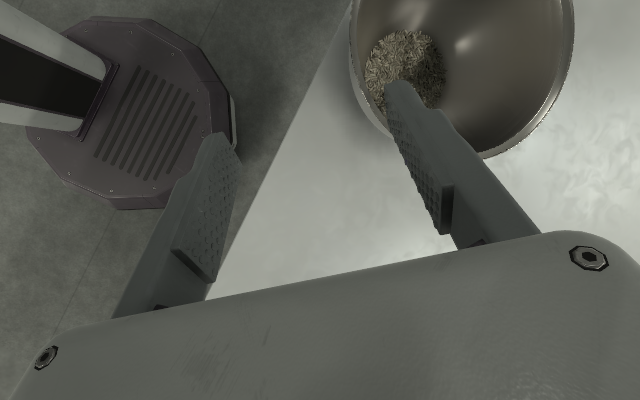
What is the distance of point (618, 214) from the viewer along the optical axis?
432 mm

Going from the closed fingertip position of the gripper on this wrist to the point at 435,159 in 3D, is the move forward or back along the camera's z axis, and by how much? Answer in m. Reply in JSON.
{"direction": "back", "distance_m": 0.059}

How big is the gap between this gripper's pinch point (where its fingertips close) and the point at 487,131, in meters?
0.23

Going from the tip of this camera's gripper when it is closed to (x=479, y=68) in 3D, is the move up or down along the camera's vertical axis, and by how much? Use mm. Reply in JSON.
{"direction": "up", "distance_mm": 111}

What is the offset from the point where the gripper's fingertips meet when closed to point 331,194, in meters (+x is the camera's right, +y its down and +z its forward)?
(0.021, 0.031, 0.215)

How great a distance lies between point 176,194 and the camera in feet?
0.35

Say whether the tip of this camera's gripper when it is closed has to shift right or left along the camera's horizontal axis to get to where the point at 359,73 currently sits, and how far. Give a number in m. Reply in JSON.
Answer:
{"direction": "right", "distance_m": 0.038}

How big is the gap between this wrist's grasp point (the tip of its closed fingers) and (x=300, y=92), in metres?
0.98

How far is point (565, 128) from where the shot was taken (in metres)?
0.40

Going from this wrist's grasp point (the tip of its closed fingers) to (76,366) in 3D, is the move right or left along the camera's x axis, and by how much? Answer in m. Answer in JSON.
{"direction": "left", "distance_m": 0.037}

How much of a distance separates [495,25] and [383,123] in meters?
0.19

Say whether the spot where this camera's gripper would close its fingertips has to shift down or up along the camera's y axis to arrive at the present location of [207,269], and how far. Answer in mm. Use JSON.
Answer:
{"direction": "down", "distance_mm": 62}

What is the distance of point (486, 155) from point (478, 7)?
0.17 metres

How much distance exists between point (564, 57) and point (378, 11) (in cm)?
17.6

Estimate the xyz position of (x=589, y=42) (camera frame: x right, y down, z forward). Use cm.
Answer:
(36.7, -21.5, 38.3)

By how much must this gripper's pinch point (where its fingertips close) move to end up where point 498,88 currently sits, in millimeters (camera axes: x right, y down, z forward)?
(198, -81, 160)

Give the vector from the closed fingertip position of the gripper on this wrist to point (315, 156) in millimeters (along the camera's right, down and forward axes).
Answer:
(1, -15, 205)

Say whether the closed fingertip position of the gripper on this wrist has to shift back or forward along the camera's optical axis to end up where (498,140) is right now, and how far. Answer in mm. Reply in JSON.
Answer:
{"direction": "forward", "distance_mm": 117}

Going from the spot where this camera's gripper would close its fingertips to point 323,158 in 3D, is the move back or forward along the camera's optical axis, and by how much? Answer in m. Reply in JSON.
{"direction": "forward", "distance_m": 0.207}

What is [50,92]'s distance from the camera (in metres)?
0.59
